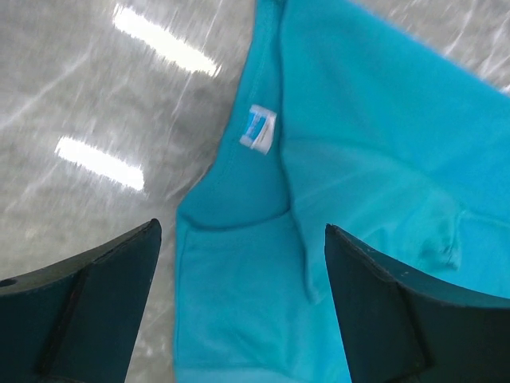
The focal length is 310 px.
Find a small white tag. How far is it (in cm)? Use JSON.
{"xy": [258, 129], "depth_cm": 22.3}
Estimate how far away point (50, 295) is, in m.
0.07
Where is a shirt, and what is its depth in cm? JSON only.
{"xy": [382, 159], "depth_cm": 24.7}
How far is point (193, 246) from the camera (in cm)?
24.0
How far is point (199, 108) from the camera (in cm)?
21.1
